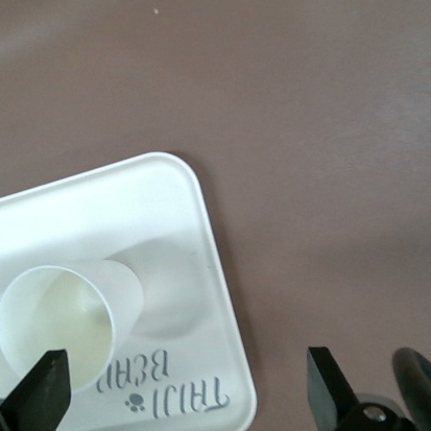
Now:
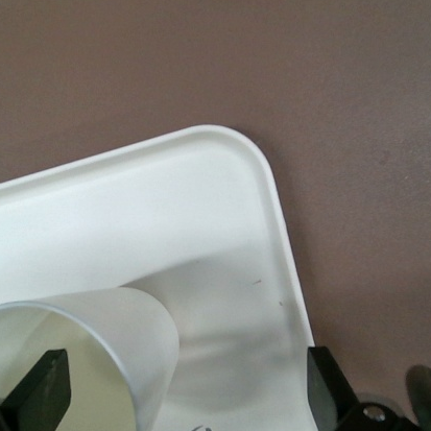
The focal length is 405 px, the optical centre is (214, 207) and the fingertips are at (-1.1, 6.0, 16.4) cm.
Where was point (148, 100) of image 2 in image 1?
[117, 134]
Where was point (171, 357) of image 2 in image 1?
[138, 304]
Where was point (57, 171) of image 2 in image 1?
[55, 184]
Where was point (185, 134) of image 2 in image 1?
[141, 158]
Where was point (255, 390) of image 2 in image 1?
[194, 324]
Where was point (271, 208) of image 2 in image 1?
[199, 206]
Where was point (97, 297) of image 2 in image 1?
[88, 264]
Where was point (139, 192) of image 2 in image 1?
[112, 196]
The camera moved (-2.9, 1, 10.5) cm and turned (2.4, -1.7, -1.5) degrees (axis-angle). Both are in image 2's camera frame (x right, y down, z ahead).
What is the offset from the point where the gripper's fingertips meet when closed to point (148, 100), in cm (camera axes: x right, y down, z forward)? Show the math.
In image 1: (117, 134)
Lens distortion: small
Corrected for the turn = (117, 134) rotated by (-2.4, 1.7, 1.5) degrees = (132, 149)
Disparity in y = 149 - 100 = 49 px
Pixels from centre = 149 - 207 = -58 px
Depth = (focal length × move down - pixels from centre × move ahead) / disparity = (405 × 1 - (-58) × 10.5) / 49 = (405 - (-609)) / 49 = 1014 / 49 = 20.7 cm
Right of the camera = (x - centre x) × depth / focal length = (148 - 214) × 20.7 / 405 = -3.4 cm
Down from the camera = (y - centre y) × depth / focal length = (100 - 207) × 20.7 / 405 = -5.5 cm
Offset = (right, down, depth) - fingertips = (-3.4, -5.5, 20.7) - (-1.1, 6.0, 16.4) = (-2.3, -11.5, 4.3) cm
Would closing now pinch that exact spot? no
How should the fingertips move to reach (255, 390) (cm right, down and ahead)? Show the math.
In image 1: (194, 324)
Lens distortion: small
Corrected for the turn = (194, 324) rotated by (-2.4, 1.7, 1.5) degrees = (203, 342)
Disparity in x = 203 - 255 = -52 px
Pixels from centre = 203 - 214 = -11 px
Depth = (focal length × move right - pixels from centre × move ahead) / disparity = (405 × (-2.9) - (-11) × 10.5) / (-52) = (-1174.5 - (-115.5)) / (-52) = -1059 / (-52) = 20.4 cm
Right of the camera = (x - centre x) × depth / focal length = (255 - 214) × 20.4 / 405 = 2.1 cm
Down from the camera = (y - centre y) × depth / focal length = (390 - 207) × 20.4 / 405 = 9.2 cm
Offset = (right, down, depth) - fingertips = (2.1, 9.2, 20.4) - (-1.1, 6.0, 16.4) = (3.2, 3.2, 4.0) cm
Would closing now pinch that exact spot? no
